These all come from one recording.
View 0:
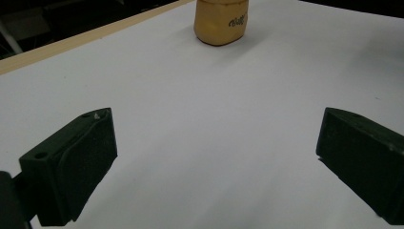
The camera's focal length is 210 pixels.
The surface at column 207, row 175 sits 0.164 meters from the camera.
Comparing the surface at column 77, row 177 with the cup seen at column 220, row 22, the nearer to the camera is the surface at column 77, row 177.
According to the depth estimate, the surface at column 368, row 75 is 0.258 meters from the camera.
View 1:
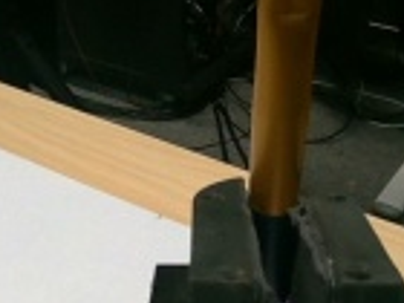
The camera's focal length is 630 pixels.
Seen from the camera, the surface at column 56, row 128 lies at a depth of 0.539 meters.
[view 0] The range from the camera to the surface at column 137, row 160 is 0.175 meters.
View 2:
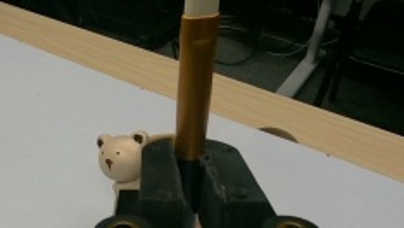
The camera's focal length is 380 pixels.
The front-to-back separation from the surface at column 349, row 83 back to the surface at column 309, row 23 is 0.311 meters.
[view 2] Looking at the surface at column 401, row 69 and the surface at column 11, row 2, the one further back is the surface at column 11, row 2.
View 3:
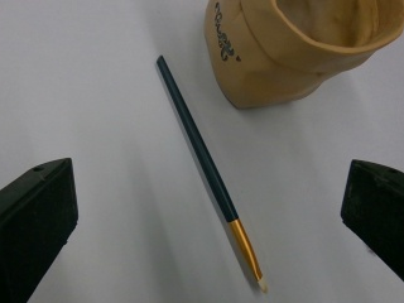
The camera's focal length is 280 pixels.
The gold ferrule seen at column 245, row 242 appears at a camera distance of 0.155 meters.
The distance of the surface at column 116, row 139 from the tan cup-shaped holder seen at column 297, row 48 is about 0.104 meters.
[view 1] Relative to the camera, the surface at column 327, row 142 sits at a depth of 1.707 meters.
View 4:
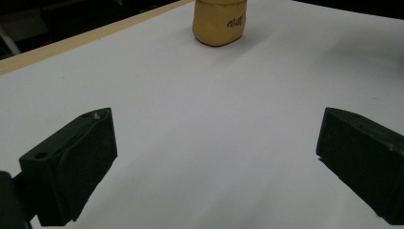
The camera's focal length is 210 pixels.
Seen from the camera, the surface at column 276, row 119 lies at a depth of 0.207 meters.
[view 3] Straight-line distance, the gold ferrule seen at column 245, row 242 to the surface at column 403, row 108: 0.154 meters.
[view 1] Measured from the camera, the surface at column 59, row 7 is 1.630 meters away.
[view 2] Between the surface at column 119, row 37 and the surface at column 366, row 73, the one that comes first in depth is the surface at column 366, row 73.
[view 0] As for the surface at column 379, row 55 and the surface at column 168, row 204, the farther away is the surface at column 379, row 55.
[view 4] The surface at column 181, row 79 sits 0.258 meters from the camera.
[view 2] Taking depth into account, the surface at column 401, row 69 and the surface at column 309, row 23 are 1.106 meters apart.
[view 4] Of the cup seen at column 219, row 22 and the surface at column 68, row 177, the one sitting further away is the cup seen at column 219, row 22.
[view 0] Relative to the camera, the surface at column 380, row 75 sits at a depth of 0.258 meters.
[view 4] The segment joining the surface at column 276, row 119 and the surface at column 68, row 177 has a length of 0.186 meters.
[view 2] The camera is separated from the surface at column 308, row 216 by 0.291 meters.
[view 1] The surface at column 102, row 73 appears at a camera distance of 1.728 meters.
